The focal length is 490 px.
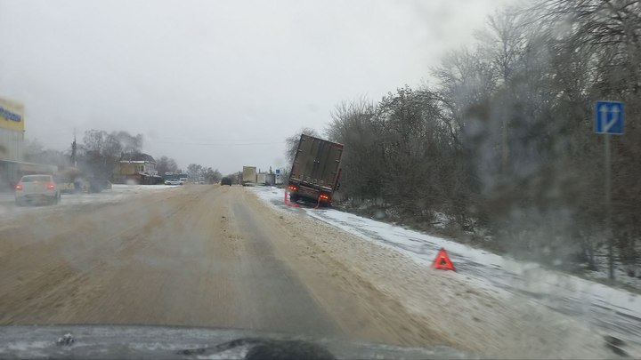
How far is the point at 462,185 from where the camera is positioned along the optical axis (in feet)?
53.7

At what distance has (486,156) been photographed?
20859 mm

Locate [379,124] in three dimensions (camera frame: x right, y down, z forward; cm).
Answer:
(314, -297, 2584)

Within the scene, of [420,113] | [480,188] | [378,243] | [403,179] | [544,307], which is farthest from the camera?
[420,113]

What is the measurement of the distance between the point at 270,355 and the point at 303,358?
276 millimetres

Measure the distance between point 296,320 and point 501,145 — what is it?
1694cm

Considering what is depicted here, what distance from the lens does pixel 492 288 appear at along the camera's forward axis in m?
7.46

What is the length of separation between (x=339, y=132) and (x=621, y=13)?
20.4 m

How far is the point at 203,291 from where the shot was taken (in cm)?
669

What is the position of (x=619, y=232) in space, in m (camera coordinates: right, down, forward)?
(5.11, 0.90, 8.34)

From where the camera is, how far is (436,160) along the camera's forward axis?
18.5 m

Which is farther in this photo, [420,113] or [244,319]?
[420,113]

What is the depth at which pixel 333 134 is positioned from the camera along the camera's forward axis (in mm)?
37688

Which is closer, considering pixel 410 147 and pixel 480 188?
pixel 480 188

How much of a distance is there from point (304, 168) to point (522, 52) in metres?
12.2

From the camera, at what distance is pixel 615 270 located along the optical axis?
879 centimetres

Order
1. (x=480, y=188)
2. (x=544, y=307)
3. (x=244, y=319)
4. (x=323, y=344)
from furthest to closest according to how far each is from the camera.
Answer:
(x=480, y=188), (x=544, y=307), (x=244, y=319), (x=323, y=344)

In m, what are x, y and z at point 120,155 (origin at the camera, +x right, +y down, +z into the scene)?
(-15.89, -1.98, 38.75)

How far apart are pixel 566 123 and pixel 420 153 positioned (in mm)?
6894

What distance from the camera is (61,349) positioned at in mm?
3959

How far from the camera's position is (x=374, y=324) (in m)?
5.30

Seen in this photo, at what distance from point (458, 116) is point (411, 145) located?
6020 mm

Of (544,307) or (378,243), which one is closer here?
(544,307)
